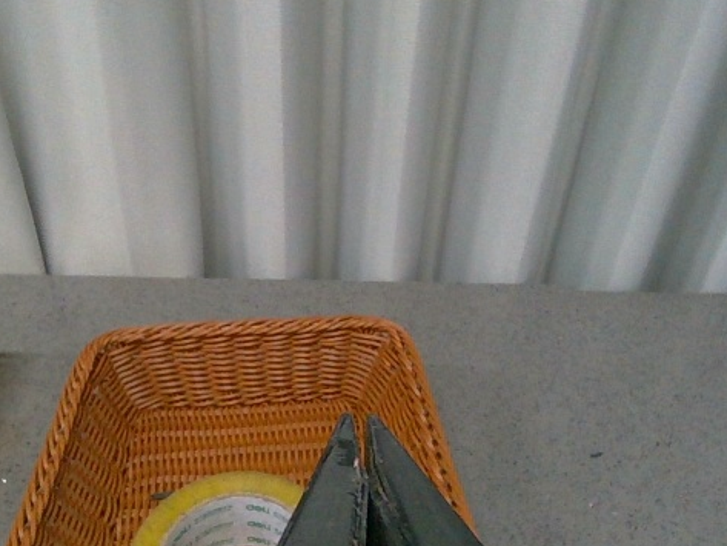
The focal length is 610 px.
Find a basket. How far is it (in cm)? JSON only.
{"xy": [166, 406], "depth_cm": 47.0}
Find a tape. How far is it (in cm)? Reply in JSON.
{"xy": [219, 514], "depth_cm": 34.5}
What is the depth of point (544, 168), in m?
0.589
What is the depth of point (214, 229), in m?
0.657
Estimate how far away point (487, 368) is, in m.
0.532
